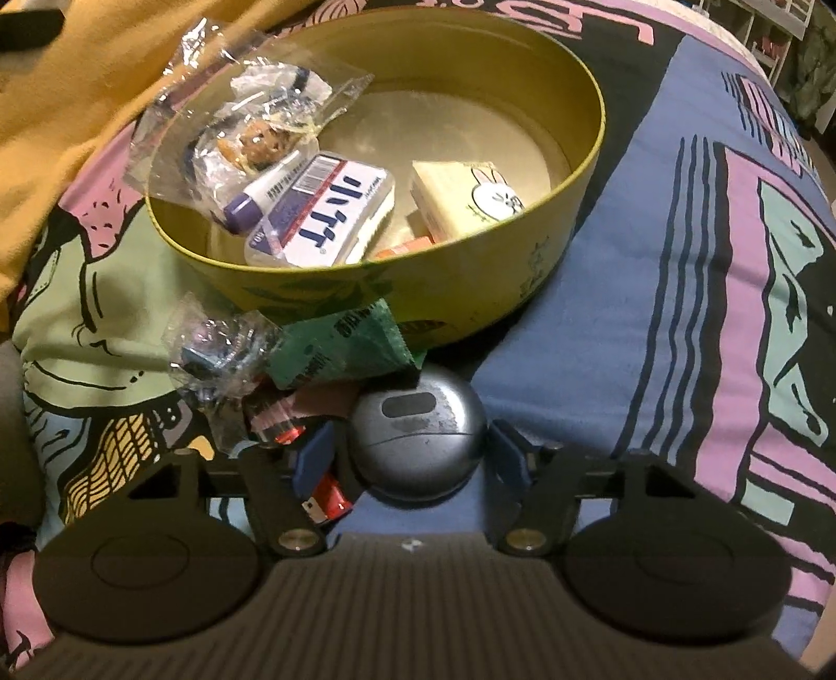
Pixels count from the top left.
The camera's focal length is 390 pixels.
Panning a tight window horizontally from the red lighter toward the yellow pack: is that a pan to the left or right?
right

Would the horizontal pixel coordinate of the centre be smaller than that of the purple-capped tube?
no

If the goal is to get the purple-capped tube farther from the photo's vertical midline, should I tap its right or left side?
right

